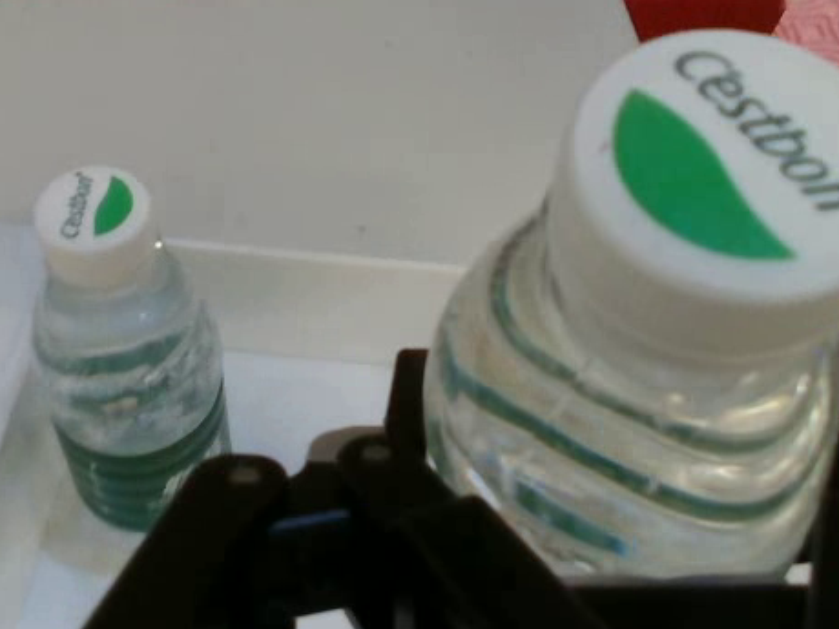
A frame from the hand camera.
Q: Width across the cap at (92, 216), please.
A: roughly 3.0 centimeters
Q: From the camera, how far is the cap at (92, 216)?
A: roughly 30.1 centimeters
